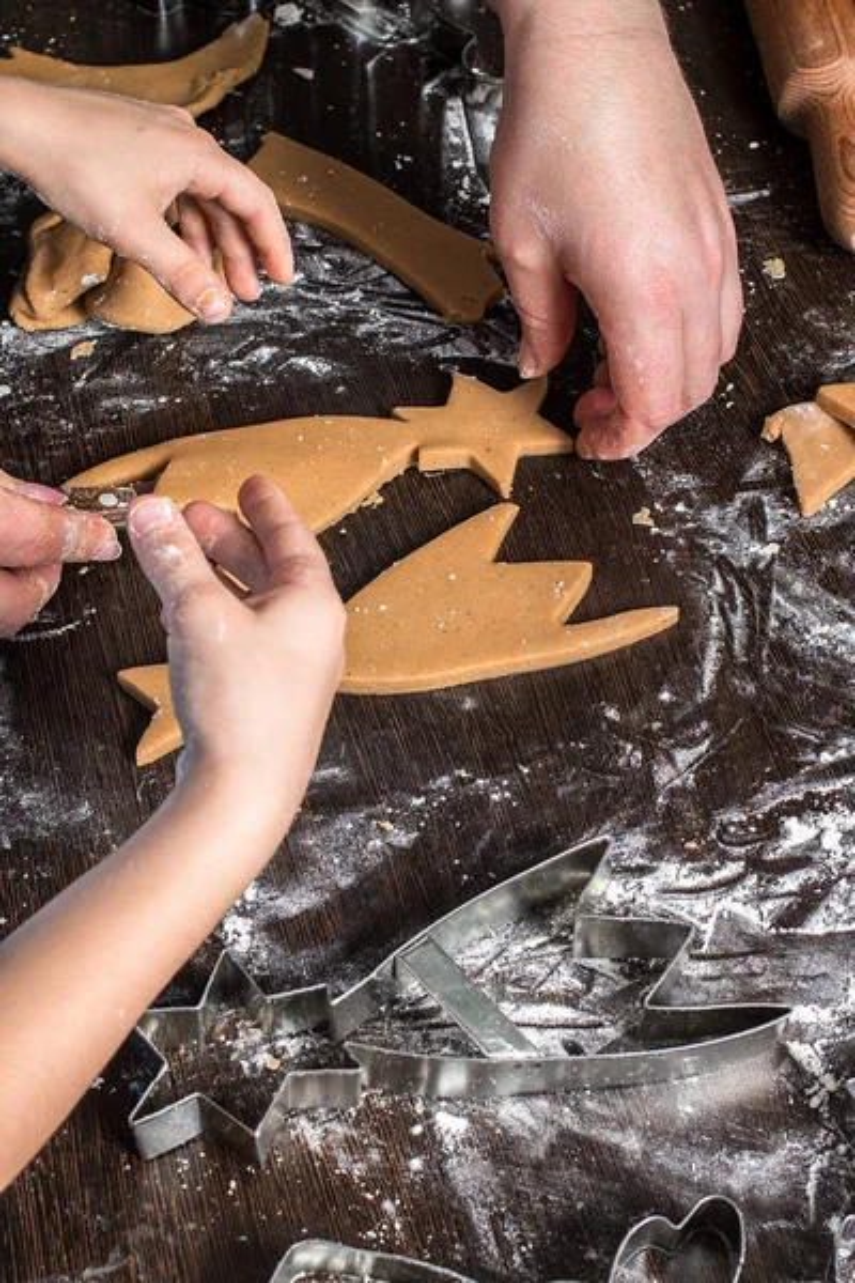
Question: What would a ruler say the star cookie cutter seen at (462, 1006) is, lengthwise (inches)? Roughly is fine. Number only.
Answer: 8

